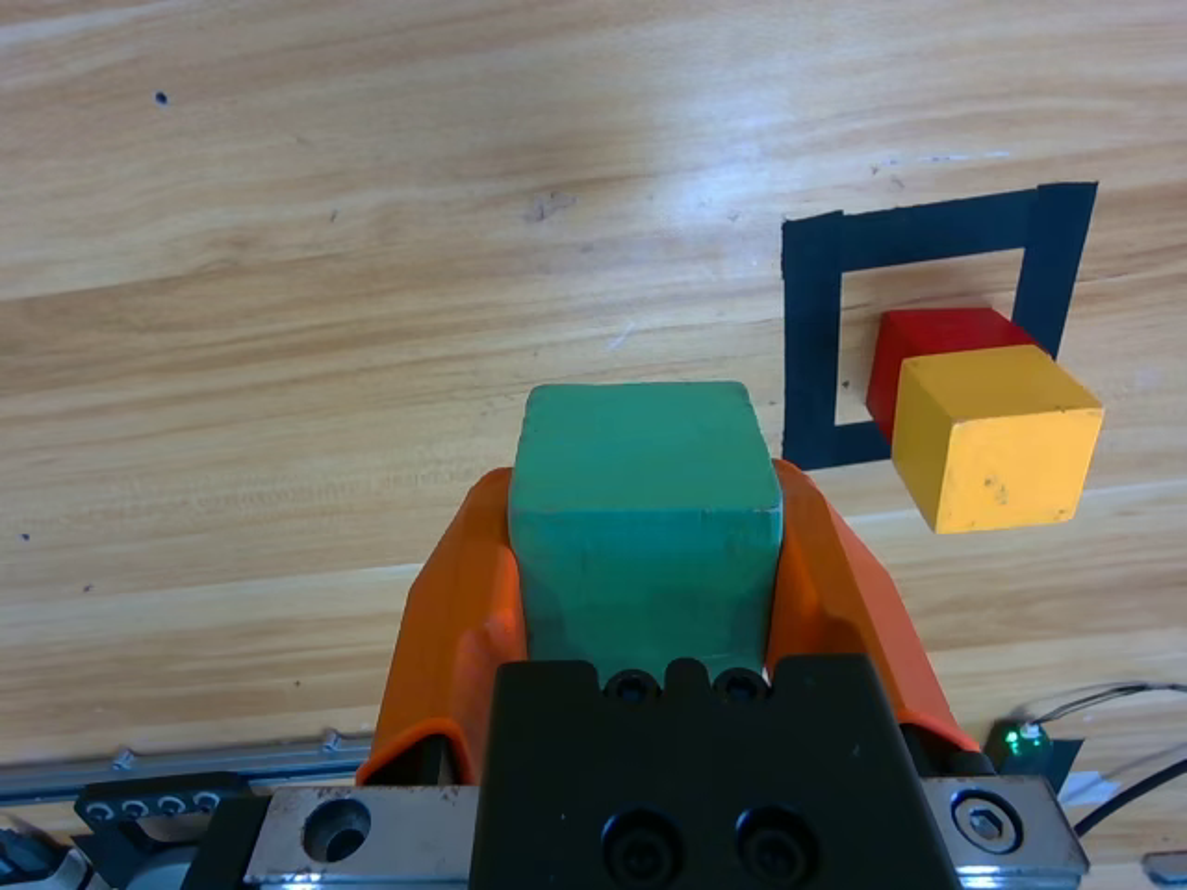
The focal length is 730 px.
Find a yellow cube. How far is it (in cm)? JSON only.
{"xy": [995, 425], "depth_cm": 19.4}
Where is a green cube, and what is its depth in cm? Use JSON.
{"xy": [644, 518], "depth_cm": 10.6}
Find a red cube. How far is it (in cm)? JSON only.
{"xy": [909, 332], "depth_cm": 24.6}
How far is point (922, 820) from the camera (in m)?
0.06
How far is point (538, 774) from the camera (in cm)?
6.7
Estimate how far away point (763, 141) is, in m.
0.23
